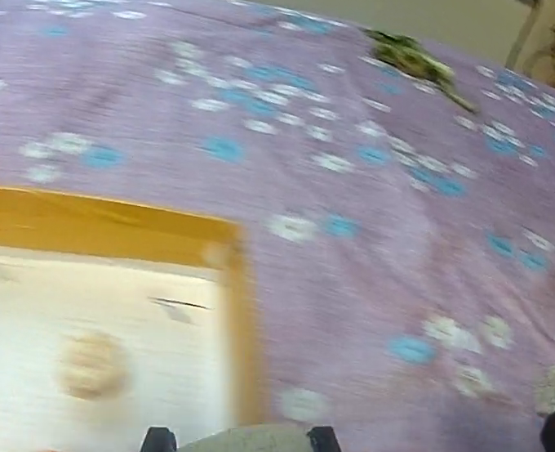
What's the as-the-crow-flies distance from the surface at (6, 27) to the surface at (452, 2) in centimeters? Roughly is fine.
121 cm

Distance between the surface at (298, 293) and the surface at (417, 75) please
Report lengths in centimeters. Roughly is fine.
40 cm

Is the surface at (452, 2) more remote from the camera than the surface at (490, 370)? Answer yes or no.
yes

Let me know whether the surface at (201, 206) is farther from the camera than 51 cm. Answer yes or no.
no

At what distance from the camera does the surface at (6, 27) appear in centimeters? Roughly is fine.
44 cm

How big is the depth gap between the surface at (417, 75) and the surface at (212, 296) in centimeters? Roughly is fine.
32 cm

